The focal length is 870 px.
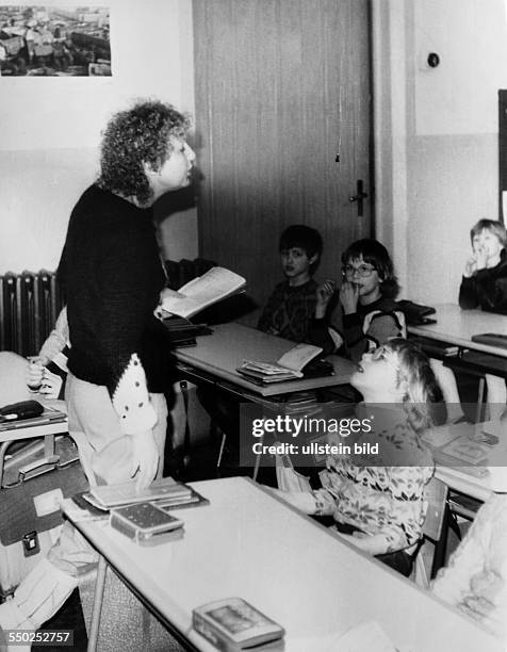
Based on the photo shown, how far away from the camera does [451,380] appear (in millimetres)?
3674

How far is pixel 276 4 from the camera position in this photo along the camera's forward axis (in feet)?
16.4

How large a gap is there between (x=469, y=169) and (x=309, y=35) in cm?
129

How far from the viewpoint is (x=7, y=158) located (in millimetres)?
4668

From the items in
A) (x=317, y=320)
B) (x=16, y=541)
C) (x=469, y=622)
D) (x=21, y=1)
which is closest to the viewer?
(x=469, y=622)

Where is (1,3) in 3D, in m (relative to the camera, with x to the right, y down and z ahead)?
(-1.26, -1.61, 4.33)

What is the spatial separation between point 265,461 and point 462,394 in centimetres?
110

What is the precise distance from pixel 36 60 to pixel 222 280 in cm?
216

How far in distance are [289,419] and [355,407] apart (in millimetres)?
223

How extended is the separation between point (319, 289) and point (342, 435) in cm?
165

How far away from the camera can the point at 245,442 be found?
350cm

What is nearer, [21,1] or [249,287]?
[21,1]

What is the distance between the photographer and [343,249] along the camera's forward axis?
5.08 m

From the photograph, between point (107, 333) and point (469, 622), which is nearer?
point (469, 622)

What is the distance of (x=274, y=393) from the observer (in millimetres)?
2838

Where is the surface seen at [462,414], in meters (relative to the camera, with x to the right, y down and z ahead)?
(0.87, 0.37, 3.61)

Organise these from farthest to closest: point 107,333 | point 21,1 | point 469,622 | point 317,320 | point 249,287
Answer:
point 249,287 → point 21,1 → point 317,320 → point 107,333 → point 469,622

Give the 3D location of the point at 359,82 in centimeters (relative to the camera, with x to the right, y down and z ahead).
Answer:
(62, -141, 504)

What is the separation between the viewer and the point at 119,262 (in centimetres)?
204

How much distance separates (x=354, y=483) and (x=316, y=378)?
2.80 ft

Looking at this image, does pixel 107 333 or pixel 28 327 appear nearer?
pixel 107 333

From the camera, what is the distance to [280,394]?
2.88 meters

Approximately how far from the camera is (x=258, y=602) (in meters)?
1.40
